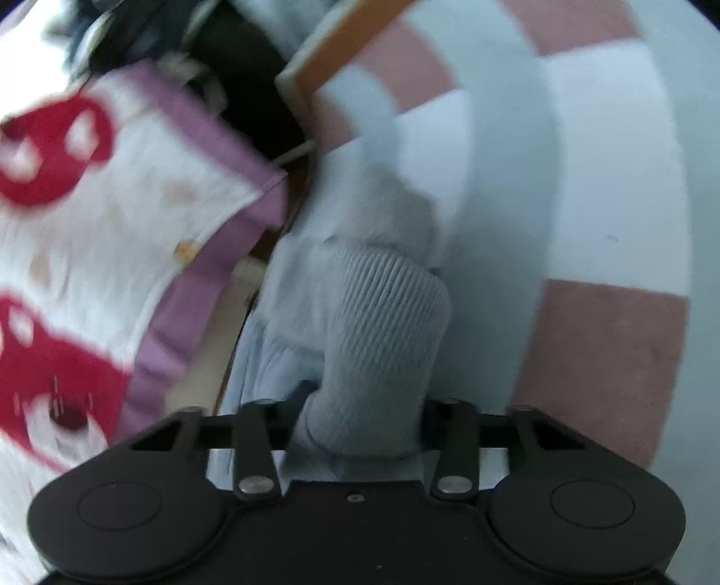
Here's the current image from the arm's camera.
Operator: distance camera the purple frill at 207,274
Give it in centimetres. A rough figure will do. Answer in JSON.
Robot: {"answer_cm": 28}
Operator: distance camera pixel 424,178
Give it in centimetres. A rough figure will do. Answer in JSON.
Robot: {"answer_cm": 22}
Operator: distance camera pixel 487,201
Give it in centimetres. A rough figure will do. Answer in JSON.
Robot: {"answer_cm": 17}
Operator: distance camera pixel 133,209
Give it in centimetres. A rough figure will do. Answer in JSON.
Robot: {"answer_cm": 26}
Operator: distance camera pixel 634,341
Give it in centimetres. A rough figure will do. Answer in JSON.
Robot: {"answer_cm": 9}
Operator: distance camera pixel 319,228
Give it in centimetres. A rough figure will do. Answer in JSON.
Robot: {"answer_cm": 31}
